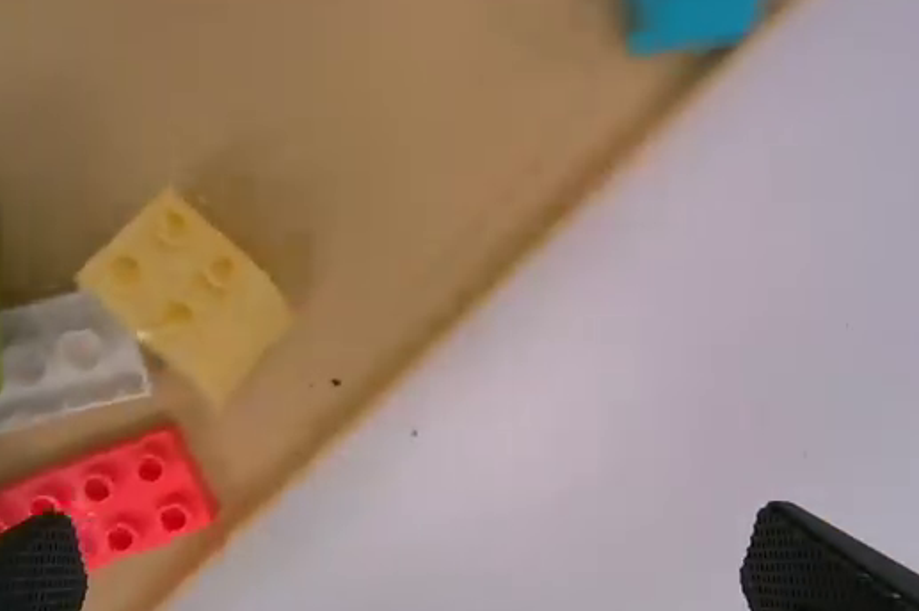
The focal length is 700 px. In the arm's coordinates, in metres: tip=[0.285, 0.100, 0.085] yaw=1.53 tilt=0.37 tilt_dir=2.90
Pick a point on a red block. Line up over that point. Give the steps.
Red block: pixel (98, 498)
Spot straight below the gripper: (386, 372)
Error right in the image ≈ -0.084 m
Error up in the image ≈ -0.033 m
Image right, in the arm's axes = (cos(yaw), sin(yaw)) = (cos(1.53), sin(1.53)) = (0.041, 0.999)
Image up, in the arm's axes = (-sin(yaw), cos(yaw)) = (-0.999, 0.041)
Move = error right × image right + error up × image up = -0.084 × (0.041, 0.999) + (-0.033) × (-0.999, 0.041) = (0.030, -0.085) m
Target = tip + move = (0.285, 0.100) + (0.030, -0.085) = (0.315, 0.015) m
Distance to move = √(0.030² + (-0.085)²) = 0.090 m
Lined up already (within 0.02 m)? 0.090 ≥ 0.02, so no
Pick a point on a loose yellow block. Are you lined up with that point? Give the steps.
Loose yellow block: pixel (183, 288)
Spot straight below the gripper: (386, 372)
Error right in the image ≈ -0.052 m
Error up in the image ≈ 0.029 m
Image right, in the arm's axes = (cos(yaw), sin(yaw)) = (cos(1.53), sin(1.53)) = (0.041, 0.999)
Image up, in the arm's axes = (-sin(yaw), cos(yaw)) = (-0.999, 0.041)
Move = error right × image right + error up × image up = -0.052 × (0.041, 0.999) + 0.029 × (-0.999, 0.041) = (-0.031, -0.051) m
Target = tip + move = (0.285, 0.100) + (-0.031, -0.051) = (0.254, 0.049) m
Distance to move = √((-0.031)² + (-0.051)²) = 0.060 m
Lined up (within 0.02 m)? 0.060 ≥ 0.02, so no
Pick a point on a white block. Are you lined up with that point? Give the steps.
White block: pixel (70, 359)
Spot straight below the gripper: (386, 372)
Error right in the image ≈ -0.088 m
Error up in the image ≈ 0.007 m
Image right, in the arm's axes = (cos(yaw), sin(yaw)) = (cos(1.53), sin(1.53)) = (0.041, 0.999)
Image up, in the arm's axes = (-sin(yaw), cos(yaw)) = (-0.999, 0.041)
Move = error right × image right + error up × image up = -0.088 × (0.041, 0.999) + 0.007 × (-0.999, 0.041) = (-0.011, -0.088) m
Target = tip + move = (0.285, 0.100) + (-0.011, -0.088) = (0.274, 0.012) m
Distance to move = √((-0.011)² + (-0.088)²) = 0.089 m
Lined up (within 0.02 m)? 0.089 ≥ 0.02, so no
